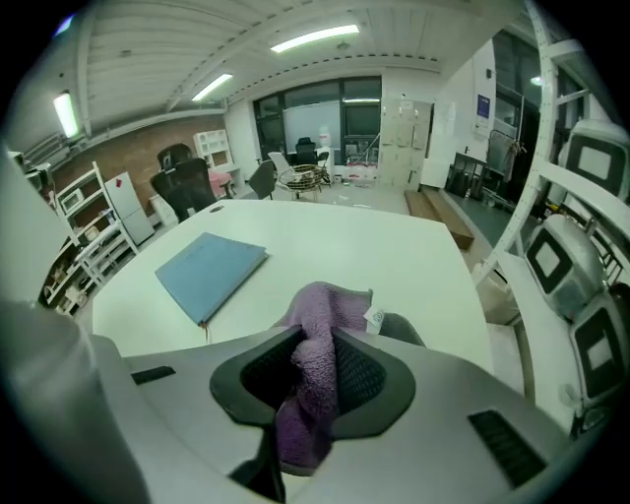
Behind pixel <348, 301>, at a greater camera distance, sits pixel <191, 260>, by 0.12 metres.
Behind the bunched purple cloth at <328, 307>, at a greater camera distance, sits pixel <409, 198>, by 2.17 metres.
Behind the blue notebook at <213, 271>, at a greater camera distance, sits pixel <409, 228>, by 0.08 metres.
